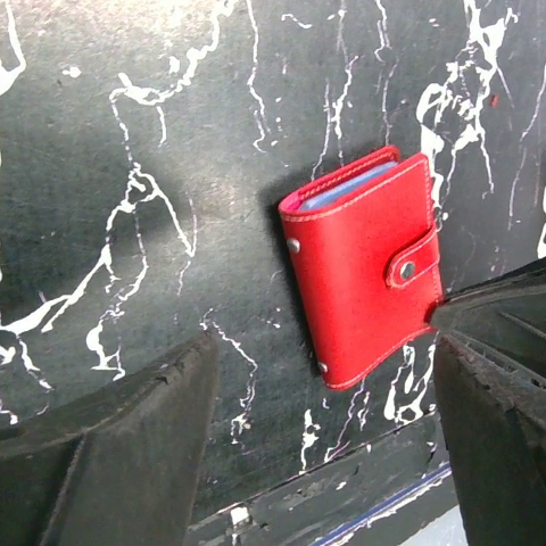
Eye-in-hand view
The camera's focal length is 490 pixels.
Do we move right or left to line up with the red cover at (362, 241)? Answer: That's right.
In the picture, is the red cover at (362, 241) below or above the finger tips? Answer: In the picture, the red cover at (362, 241) is above the finger tips.
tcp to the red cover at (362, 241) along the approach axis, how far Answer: About 0.070 m.
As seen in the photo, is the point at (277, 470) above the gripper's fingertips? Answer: No.
